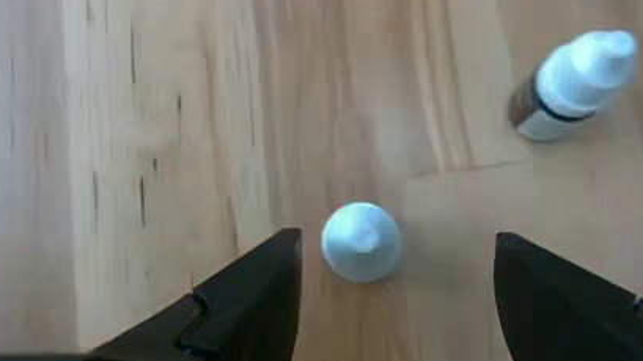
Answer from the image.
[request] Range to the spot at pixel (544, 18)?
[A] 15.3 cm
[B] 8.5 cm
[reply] A
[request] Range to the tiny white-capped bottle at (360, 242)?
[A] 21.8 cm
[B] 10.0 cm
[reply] B
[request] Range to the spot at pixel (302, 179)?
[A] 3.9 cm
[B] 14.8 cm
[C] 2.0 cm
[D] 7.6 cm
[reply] B
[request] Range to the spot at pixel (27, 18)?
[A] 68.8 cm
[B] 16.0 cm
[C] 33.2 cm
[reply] B
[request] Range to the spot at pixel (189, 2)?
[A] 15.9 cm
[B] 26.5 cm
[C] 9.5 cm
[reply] A
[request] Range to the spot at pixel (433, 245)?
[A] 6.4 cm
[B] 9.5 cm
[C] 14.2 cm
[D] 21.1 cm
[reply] C
